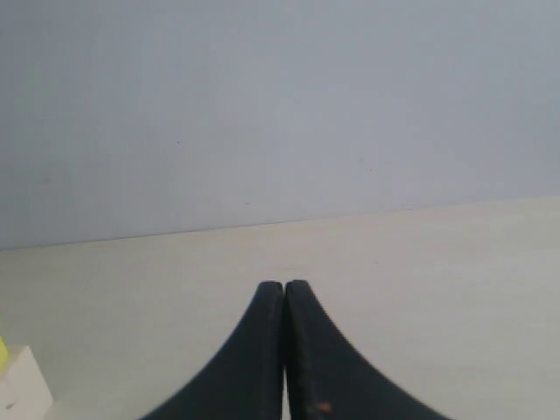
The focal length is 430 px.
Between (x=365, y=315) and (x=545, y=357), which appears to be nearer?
(x=545, y=357)

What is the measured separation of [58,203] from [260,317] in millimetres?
724

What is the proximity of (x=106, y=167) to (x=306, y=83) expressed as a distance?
1.125 feet

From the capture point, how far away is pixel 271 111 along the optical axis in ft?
2.088

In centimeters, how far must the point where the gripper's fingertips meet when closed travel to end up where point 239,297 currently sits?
45.8

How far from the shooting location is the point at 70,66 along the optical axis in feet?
2.020

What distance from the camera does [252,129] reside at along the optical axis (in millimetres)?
651

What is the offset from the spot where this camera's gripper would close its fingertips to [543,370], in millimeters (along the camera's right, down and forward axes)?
(248, 134, 289)

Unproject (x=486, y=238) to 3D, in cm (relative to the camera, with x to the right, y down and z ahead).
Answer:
(29.2, 6.5, 60.9)

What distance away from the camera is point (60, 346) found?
524 millimetres

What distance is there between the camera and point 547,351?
1.406 feet

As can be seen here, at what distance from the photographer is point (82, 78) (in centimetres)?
62.3

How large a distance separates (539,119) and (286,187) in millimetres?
381

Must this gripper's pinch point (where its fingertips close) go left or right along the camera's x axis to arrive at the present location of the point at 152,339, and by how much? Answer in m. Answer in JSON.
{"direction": "left", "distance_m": 0.151}

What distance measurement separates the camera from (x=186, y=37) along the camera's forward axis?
592 millimetres

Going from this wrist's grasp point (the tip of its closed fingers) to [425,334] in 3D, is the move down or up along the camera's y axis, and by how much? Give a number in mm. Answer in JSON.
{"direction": "down", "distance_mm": 119}

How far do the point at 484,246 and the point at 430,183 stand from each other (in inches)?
5.08

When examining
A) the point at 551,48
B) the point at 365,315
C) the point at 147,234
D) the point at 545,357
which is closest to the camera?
the point at 545,357

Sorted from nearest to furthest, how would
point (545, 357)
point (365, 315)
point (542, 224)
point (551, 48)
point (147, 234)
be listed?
point (545, 357) < point (365, 315) < point (551, 48) < point (542, 224) < point (147, 234)

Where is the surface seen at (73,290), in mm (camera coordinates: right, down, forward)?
(-296, 141, 626)

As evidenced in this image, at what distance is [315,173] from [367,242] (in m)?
0.134

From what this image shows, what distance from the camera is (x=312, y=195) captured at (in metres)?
0.700

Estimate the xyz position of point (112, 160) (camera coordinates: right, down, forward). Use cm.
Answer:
(-26.2, -5.0, 68.4)

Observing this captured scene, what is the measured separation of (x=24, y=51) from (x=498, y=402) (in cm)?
70.5

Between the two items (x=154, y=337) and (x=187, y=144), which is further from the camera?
(x=187, y=144)

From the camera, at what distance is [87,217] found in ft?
2.407
